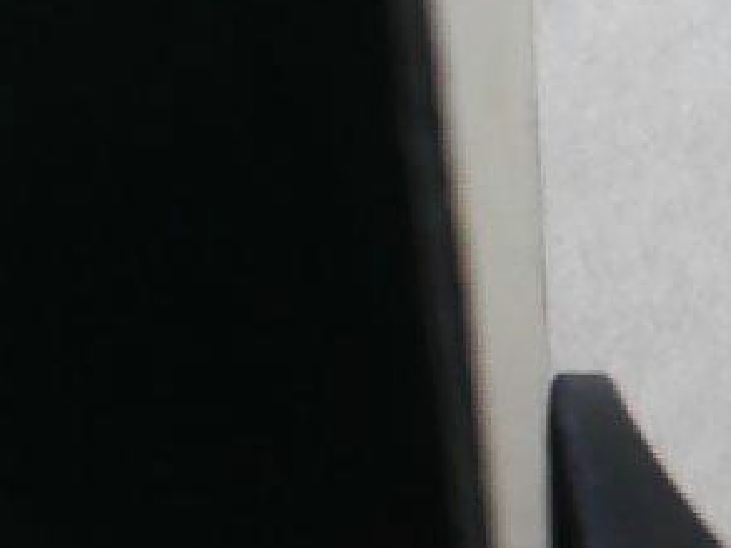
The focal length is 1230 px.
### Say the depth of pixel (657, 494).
Approx. 92mm

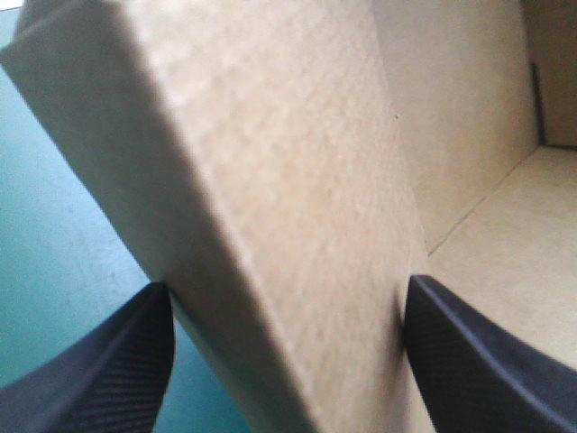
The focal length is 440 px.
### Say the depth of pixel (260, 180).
Approx. 81mm

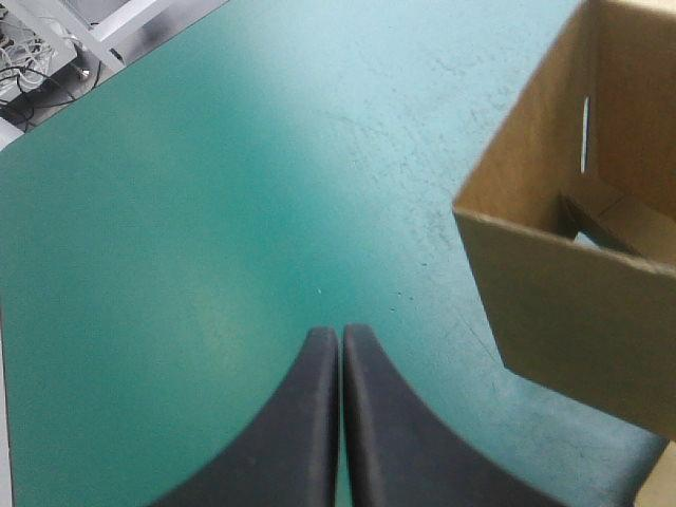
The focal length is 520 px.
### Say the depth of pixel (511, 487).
Approx. 61mm

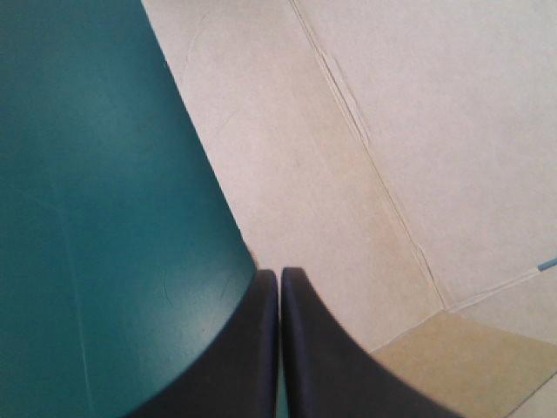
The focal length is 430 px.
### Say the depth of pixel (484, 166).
Approx. 272mm

